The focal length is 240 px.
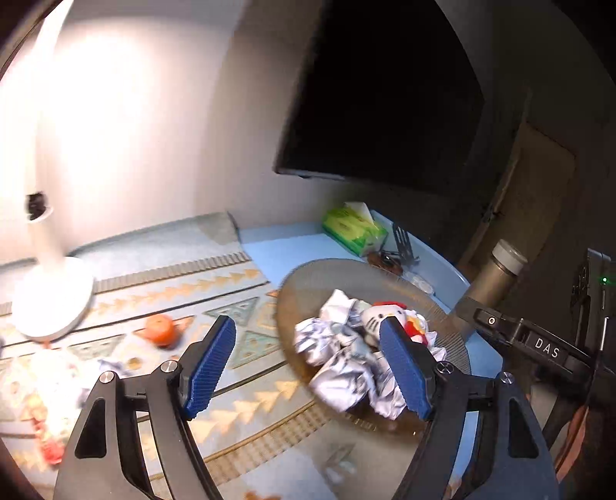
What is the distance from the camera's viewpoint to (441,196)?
81.5cm

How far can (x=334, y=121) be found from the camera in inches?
13.24

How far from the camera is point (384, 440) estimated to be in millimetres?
200

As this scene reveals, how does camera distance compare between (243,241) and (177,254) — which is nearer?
(177,254)

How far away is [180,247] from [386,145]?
0.455 m

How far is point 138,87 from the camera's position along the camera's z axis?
20.5 cm

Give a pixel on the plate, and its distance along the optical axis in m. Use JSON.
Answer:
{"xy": [304, 281], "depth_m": 0.312}

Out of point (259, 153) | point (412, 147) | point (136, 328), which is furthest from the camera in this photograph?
point (412, 147)

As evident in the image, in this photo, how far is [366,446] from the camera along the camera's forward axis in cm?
19.1

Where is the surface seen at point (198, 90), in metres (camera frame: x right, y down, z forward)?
(-0.163, -0.255, 0.268)

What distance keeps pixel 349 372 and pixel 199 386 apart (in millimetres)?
167

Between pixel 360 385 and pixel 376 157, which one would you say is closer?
pixel 360 385

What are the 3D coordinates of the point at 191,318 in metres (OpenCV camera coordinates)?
(-0.148, 0.081, 0.275)

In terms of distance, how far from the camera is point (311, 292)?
32.3 cm

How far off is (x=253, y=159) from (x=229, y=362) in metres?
0.345

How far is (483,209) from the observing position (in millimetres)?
1301

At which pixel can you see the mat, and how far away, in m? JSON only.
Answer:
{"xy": [231, 292], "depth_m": 0.336}

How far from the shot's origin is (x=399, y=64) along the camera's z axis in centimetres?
31.7

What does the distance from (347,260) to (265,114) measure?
29.3 centimetres

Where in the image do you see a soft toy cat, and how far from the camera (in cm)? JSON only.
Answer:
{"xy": [373, 320], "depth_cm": 26.6}

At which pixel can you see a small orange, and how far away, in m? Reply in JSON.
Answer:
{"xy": [160, 329], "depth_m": 0.216}
